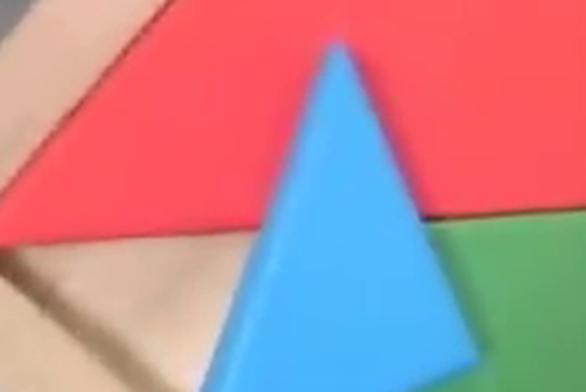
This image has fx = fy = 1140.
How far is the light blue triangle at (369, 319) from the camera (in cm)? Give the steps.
Physical size ≈ 2.7 cm
Edge pixels: (244, 273), (478, 360)
Apparent size = √((478 − 244)² + (360 − 273)²) = 250 px
Distance from the camera = focal length × physical size / apparent size = 1140 × 2.7 / 250 = 12.3 cm
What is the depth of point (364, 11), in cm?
11.9
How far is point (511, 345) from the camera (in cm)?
12.4
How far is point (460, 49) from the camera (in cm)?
12.0
